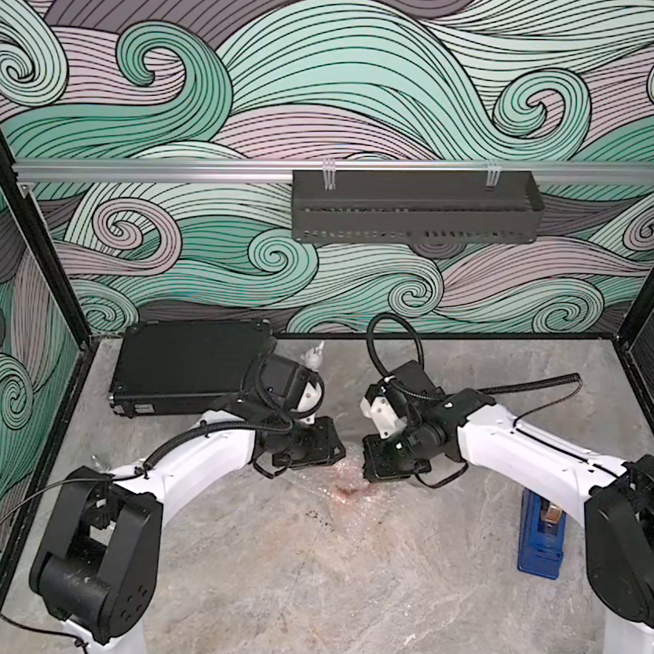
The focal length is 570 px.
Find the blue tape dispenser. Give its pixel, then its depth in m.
(540, 550), 0.858 m
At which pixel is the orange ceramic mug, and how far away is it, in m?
(344, 490), 0.882 m
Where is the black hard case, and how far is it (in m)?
(169, 357), 1.134 m
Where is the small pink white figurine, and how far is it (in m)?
(312, 358), 1.098 m
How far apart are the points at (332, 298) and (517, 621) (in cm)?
69.8
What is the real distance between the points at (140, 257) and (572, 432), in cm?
90.5
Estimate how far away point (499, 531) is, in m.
0.94
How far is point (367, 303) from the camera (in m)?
1.21
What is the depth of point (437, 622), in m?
0.85
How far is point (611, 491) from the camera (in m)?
0.51
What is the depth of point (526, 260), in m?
1.14
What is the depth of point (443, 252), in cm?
112.8
